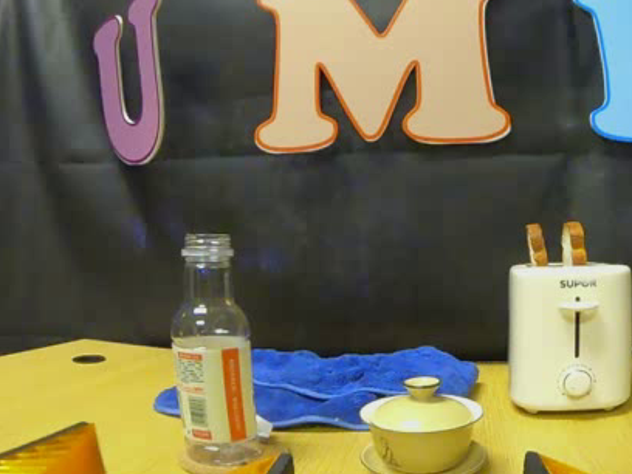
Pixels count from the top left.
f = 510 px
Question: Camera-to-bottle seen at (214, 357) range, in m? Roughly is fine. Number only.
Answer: 0.35

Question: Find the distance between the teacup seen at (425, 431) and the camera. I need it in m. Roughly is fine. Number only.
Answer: 0.30

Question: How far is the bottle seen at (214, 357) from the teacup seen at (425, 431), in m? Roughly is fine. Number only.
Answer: 0.16

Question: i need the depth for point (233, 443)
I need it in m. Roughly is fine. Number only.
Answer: 0.36

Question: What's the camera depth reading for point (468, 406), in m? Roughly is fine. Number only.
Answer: 0.33

